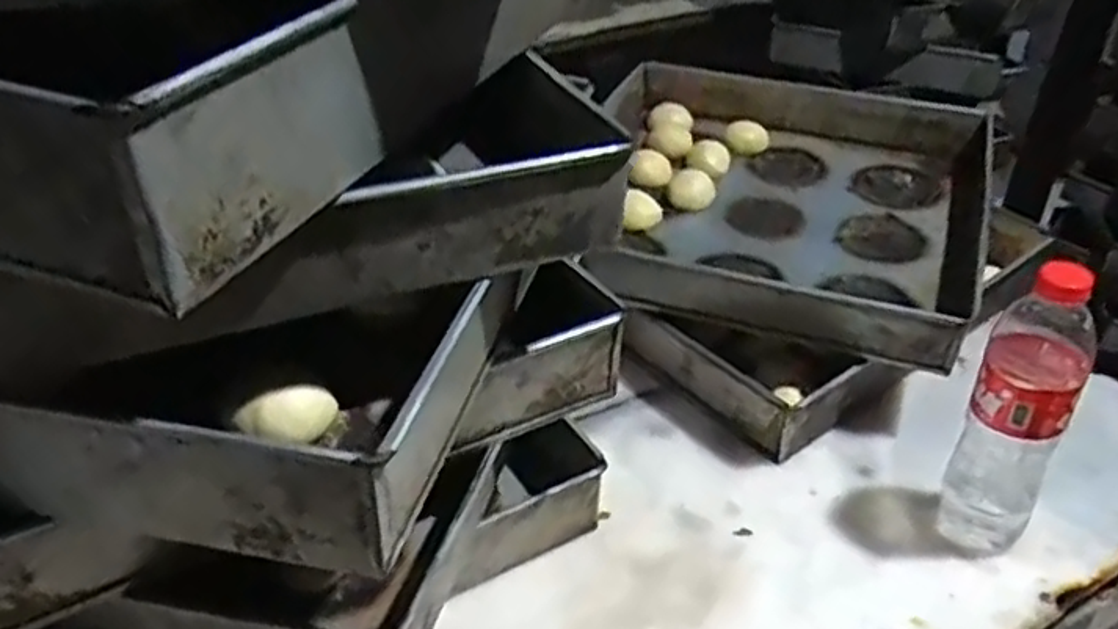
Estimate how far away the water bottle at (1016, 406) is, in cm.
61.5
